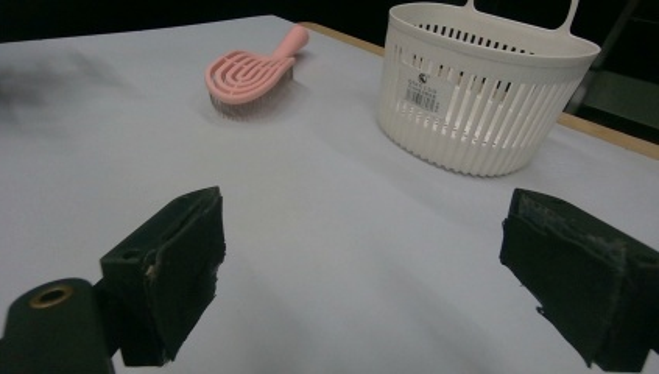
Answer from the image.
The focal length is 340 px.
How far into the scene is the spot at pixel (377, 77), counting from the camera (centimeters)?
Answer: 44.2 cm.
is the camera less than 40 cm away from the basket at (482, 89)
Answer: Yes.
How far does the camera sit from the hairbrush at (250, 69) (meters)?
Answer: 0.340 m.
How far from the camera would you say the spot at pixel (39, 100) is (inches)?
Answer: 12.7 in.
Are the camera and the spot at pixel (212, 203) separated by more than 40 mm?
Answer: Yes.
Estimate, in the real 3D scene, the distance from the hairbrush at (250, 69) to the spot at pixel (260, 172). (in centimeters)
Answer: 13.5 cm.
